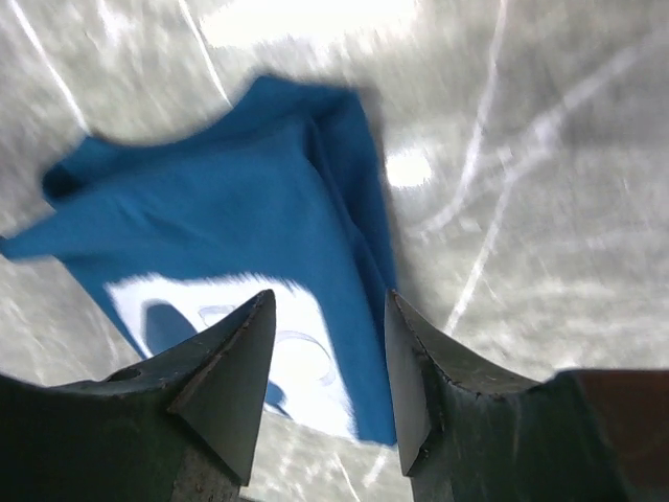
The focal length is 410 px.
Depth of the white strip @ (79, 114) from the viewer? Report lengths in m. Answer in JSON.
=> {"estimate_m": 0.255}
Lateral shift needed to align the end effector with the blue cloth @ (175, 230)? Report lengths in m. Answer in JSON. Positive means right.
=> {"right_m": -0.088}
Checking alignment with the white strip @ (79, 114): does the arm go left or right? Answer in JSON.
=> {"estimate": "left"}
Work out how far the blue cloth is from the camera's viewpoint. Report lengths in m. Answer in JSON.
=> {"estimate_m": 0.228}
